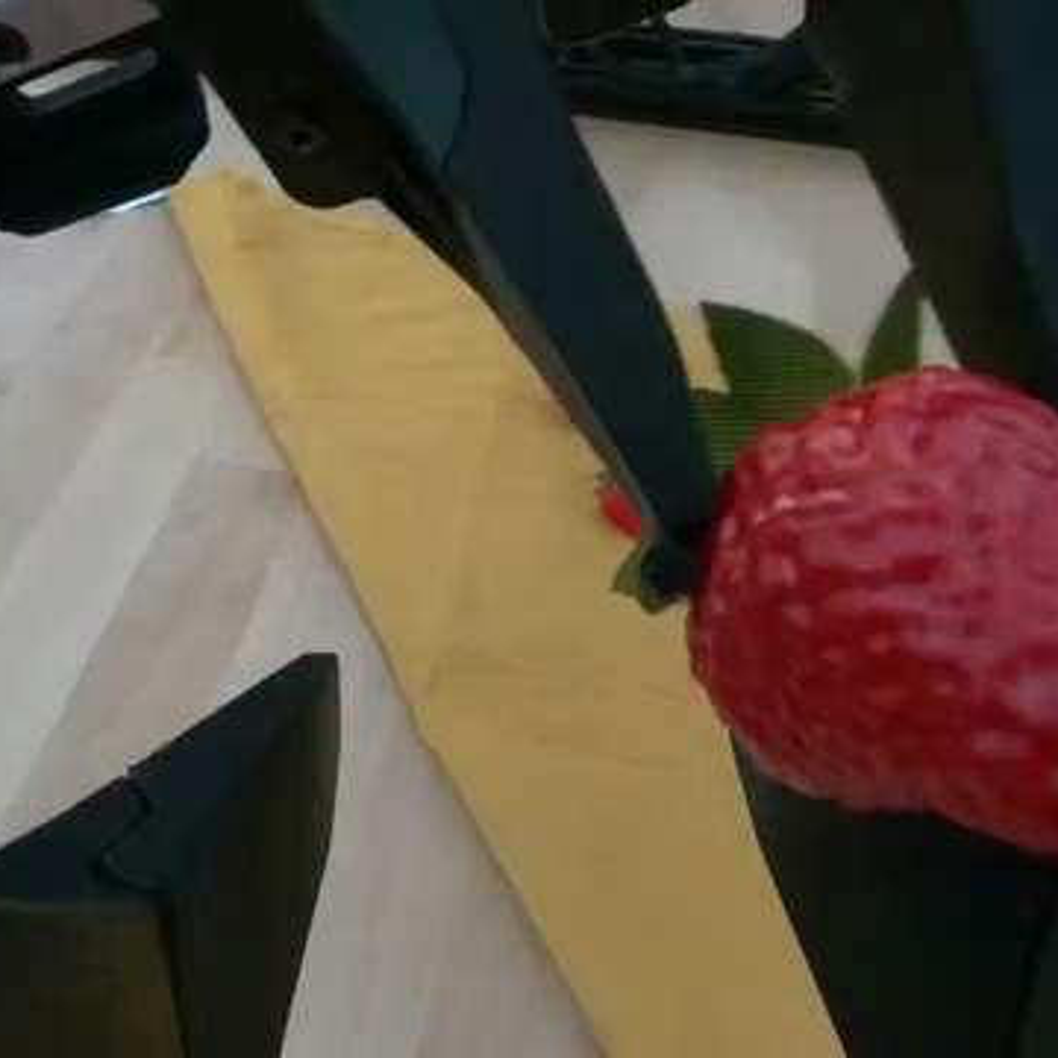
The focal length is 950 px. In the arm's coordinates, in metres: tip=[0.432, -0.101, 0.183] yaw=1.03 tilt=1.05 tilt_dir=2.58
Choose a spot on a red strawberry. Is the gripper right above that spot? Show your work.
Red strawberry: pixel (938, 621)
Where the gripper would land: (547, 702)
Error right in the image ≈ 0.017 m
Error up in the image ≈ -0.025 m (as if seen from straight overhead; perspective puts the point's pixel above the landing spot)
Image right, in the arm's axes = (cos(yaw), sin(yaw)) = (cos(1.03), sin(1.03)) = (0.515, 0.857)
Image up, in the arm's axes = (-sin(yaw), cos(yaw)) = (-0.857, 0.515)
Move = error right × image right + error up × image up = 0.017 × (0.515, 0.857) + (-0.025) × (-0.857, 0.515) = (0.030, 0.002) m
Target = tip + move = (0.432, -0.101) + (0.030, 0.002) = (0.462, -0.099) m
Distance to move = √(0.030² + 0.002²) = 0.030 m
Lined up (within 0.02 m)? 0.030 ≥ 0.02, so no
